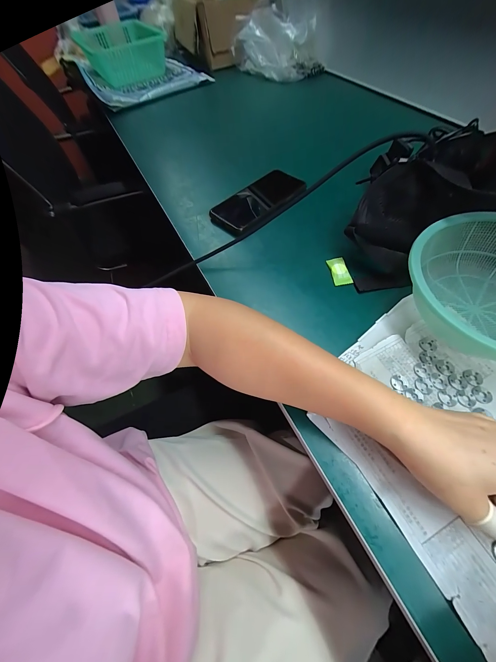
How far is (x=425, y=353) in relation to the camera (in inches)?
11.23

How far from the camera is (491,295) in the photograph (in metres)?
0.313

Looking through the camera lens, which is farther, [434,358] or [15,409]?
[434,358]

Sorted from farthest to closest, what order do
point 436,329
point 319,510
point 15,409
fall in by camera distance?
point 319,510
point 436,329
point 15,409

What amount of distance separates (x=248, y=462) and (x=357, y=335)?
0.265 m

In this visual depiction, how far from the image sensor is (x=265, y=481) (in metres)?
0.391

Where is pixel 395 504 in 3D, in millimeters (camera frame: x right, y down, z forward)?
(125, 147, 217)

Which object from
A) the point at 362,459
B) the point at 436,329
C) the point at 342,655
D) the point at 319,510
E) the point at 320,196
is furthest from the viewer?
the point at 320,196

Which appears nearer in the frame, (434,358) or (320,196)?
(434,358)

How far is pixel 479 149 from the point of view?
321 millimetres

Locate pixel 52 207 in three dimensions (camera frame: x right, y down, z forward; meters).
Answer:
(-0.545, -0.345, 0.713)

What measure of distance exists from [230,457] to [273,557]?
0.513ft

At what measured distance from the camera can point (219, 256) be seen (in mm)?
381

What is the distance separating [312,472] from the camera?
1.287ft

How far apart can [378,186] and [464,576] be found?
1.292ft

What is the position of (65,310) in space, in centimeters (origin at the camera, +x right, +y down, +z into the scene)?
(-14.3, -1.6, 20.0)

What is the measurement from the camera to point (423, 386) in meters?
0.266

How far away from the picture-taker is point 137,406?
1.949 feet

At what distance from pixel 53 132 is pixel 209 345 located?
126.9cm

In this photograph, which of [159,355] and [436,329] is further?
[436,329]

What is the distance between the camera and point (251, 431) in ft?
1.443

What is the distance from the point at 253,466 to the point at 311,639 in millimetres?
197

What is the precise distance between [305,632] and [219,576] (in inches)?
4.98
